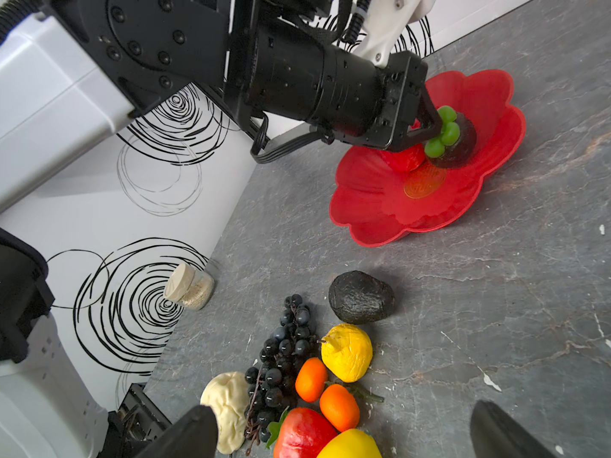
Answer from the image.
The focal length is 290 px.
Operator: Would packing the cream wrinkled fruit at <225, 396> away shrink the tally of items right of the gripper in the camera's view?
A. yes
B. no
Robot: B
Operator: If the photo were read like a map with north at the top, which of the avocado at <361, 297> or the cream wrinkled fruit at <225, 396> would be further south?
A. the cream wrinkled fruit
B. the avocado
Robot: A
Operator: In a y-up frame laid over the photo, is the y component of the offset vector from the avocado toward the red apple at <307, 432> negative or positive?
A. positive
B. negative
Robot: B
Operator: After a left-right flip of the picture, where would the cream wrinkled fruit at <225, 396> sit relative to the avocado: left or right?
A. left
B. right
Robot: B
